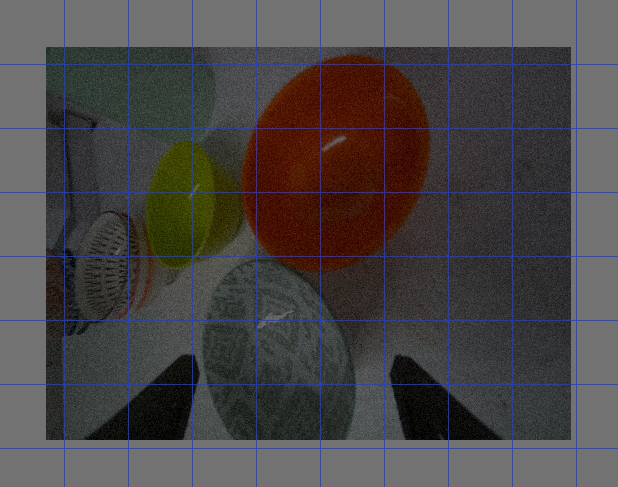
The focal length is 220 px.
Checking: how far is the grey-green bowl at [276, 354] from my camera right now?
Looks like 18.9 centimetres.
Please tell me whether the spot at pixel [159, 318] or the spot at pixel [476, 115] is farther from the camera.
The spot at pixel [159, 318] is more distant.
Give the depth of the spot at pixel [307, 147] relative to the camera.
Around 16.3 centimetres.
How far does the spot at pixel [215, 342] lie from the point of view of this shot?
16.8 centimetres from the camera.
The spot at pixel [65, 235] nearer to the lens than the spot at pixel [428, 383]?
no
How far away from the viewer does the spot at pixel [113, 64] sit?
17.7 centimetres from the camera.
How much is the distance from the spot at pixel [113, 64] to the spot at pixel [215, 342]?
It's about 23.9 centimetres.
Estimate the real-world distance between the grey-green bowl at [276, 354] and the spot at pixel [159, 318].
Best guess: 20.6 centimetres.
